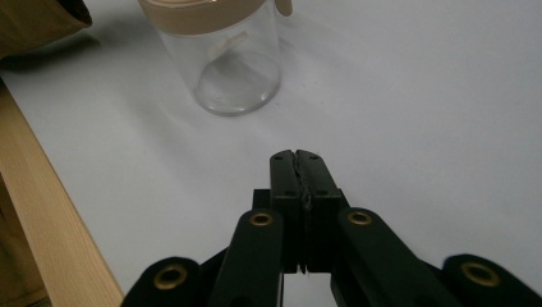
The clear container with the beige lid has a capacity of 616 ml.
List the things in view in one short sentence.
There is a black gripper, a clear container with a beige lid, a brown object, a white surface and a wooden edge.
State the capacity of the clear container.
616 ml
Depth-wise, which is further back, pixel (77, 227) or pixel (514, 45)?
pixel (514, 45)
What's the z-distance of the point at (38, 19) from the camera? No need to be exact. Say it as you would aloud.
twenty-five centimetres
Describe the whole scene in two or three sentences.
A closed black gripper with brass-coloured fittings reaches in from the bottom over a white surface. Ahead of it stands a clear, see-through container with a beige lid, partly cut off by the top of the photo. A brown object sits in the top left corner, and a light wooden edge runs down the left side.
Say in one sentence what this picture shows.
A black gripper points toward a clear container with a beige lid on a white surface.
